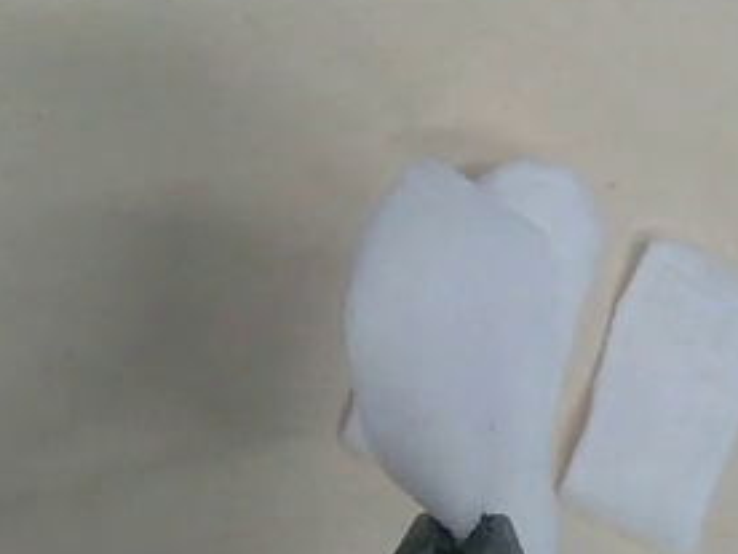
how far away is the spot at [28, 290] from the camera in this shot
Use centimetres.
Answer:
Around 17.9 centimetres.
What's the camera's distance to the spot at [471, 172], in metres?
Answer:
Around 0.216 metres.
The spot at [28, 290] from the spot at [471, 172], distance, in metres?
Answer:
Around 0.088 metres.
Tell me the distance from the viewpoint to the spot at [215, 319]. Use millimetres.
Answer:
Around 194 millimetres.
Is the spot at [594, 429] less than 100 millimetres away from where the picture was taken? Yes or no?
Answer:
No.
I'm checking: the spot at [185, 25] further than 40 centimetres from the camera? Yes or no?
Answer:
No.
